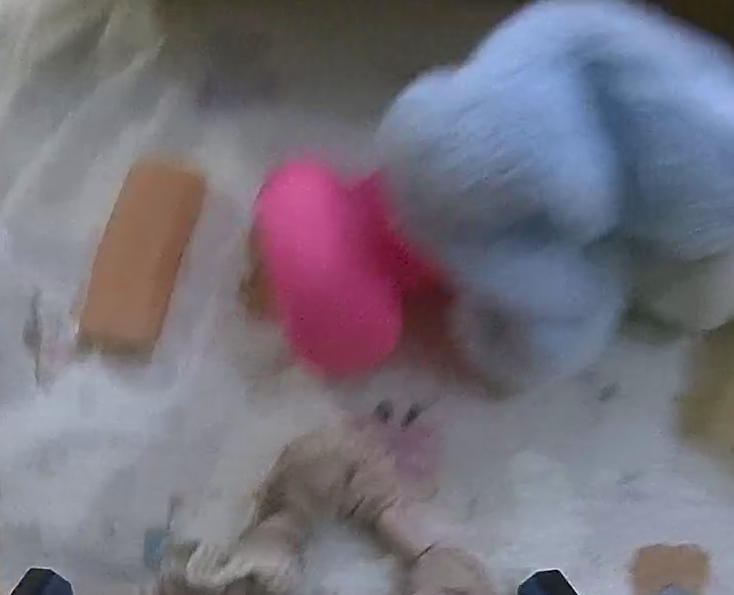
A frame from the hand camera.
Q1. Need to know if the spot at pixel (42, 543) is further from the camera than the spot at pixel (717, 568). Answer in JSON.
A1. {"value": true}

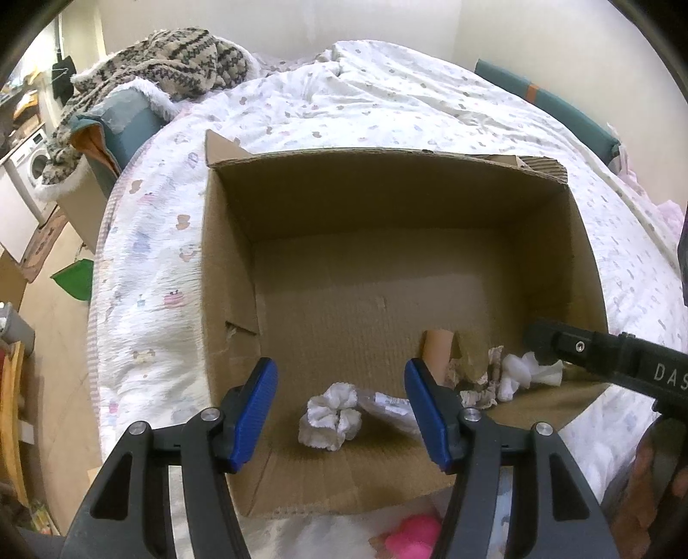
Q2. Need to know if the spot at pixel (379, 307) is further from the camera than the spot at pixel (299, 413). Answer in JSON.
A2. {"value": true}

